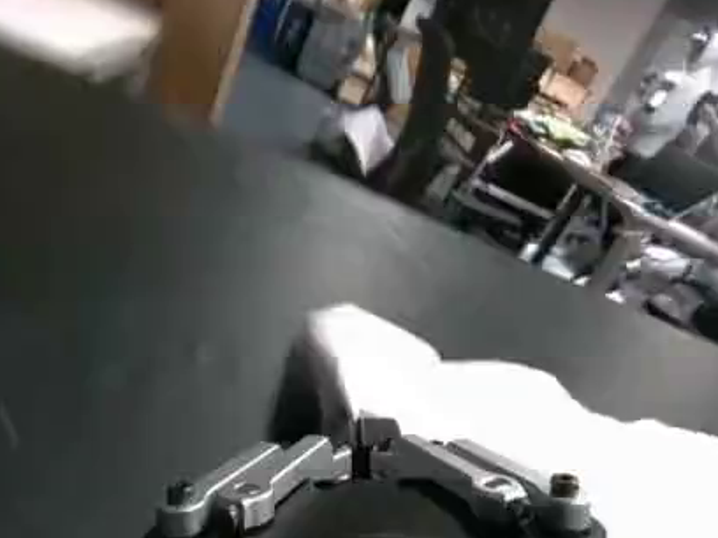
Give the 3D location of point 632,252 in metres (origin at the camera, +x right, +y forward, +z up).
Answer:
(0.825, 1.800, 0.049)

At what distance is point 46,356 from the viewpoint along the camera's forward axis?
8.68 inches

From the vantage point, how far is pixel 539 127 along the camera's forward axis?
223.9 cm

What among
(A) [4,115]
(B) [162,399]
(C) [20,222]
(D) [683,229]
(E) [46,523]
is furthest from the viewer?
(D) [683,229]

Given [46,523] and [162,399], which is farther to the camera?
[162,399]

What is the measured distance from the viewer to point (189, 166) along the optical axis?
17.87 inches

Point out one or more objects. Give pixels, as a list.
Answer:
- T-shirt [615,456]

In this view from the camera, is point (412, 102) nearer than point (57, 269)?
No

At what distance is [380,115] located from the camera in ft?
11.457

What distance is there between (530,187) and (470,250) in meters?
3.463

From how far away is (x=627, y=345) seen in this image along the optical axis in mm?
529

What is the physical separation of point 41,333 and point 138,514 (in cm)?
9.3

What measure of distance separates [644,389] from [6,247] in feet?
1.462

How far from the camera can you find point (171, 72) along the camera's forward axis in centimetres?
107.6

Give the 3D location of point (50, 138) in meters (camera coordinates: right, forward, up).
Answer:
(-0.212, 0.389, 0.090)

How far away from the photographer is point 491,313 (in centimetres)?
45.7

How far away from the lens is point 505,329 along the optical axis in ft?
1.459

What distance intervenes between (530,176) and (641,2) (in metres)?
3.896
